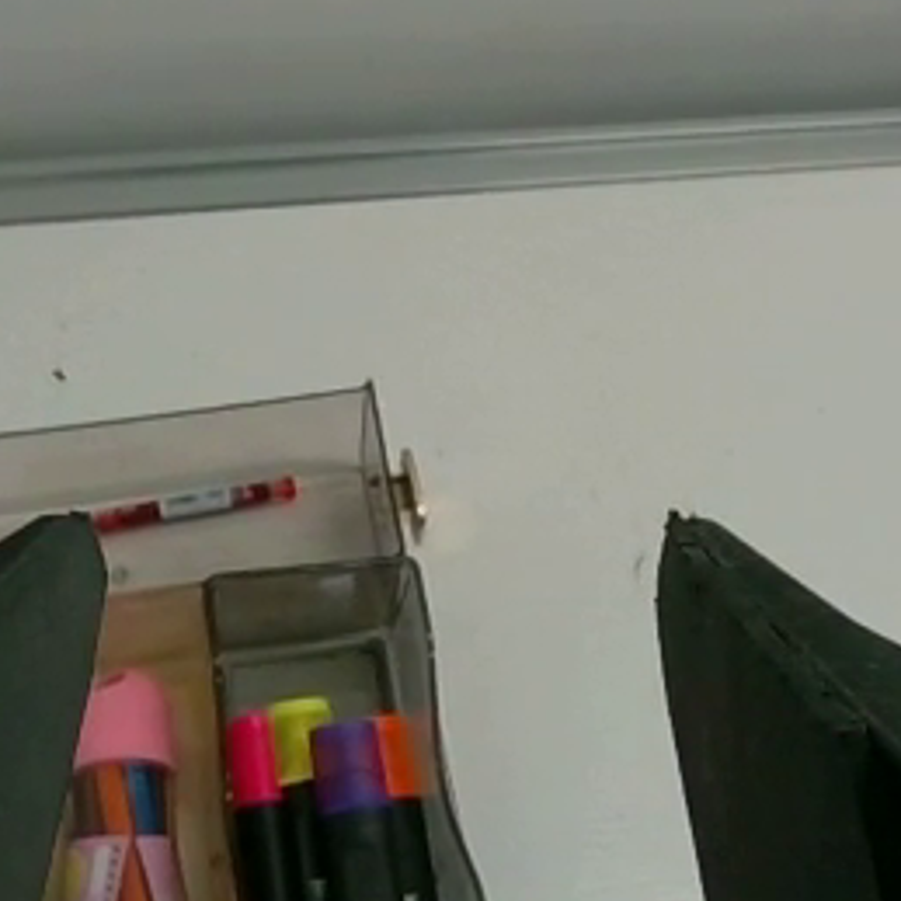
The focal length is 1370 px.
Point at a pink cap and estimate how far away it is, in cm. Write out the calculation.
Position in the image: (123, 725)
Edge pixels: (121, 673), (125, 759)
Size in the image = √((125 − 121)² + (759 − 673)²) = 86 px
True size ≈ 3.1 cm
Depth = focal length × true size / size in the image = 1370 × 3.1 / 86 = 49.4 cm
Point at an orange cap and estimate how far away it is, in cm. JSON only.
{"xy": [401, 760], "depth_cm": 50.6}
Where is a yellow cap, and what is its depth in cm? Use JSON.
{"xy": [300, 714], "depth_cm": 51.7}
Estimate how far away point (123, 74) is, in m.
0.706
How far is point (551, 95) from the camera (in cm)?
75.7
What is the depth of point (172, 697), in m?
0.506
